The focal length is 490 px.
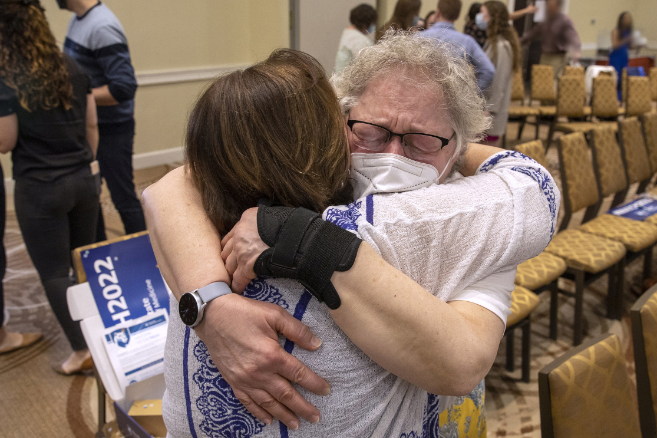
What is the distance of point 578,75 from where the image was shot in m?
7.42

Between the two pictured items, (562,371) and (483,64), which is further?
(483,64)

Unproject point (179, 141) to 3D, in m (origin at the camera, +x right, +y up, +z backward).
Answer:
(-1.82, 0.94, -6.01)

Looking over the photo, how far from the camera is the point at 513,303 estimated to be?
7.52 ft

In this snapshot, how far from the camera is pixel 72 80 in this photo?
2.24 m

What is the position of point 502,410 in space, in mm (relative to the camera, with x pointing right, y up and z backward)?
(829, -914, -2324)

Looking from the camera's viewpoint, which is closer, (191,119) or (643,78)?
(191,119)

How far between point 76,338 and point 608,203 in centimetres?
480

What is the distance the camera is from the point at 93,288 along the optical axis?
1522 mm

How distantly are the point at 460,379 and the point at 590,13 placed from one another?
13.5 m

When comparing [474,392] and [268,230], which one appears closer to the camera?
[268,230]

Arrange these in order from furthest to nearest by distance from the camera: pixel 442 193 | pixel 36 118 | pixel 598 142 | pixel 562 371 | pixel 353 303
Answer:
pixel 598 142, pixel 36 118, pixel 562 371, pixel 442 193, pixel 353 303

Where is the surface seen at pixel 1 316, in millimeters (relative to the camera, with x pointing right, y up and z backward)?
(-1716, -510, -2579)

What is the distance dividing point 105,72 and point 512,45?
3.48 m

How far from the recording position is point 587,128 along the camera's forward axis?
5908 millimetres

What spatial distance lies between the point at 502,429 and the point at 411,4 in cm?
338

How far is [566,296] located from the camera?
3276 mm

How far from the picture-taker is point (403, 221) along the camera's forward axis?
0.73 metres

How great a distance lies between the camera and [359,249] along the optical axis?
678 millimetres

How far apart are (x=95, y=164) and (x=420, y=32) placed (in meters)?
1.87

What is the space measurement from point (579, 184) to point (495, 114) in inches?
53.8

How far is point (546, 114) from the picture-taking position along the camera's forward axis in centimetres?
661

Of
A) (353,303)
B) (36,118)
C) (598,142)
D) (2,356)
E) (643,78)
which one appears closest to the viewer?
(353,303)
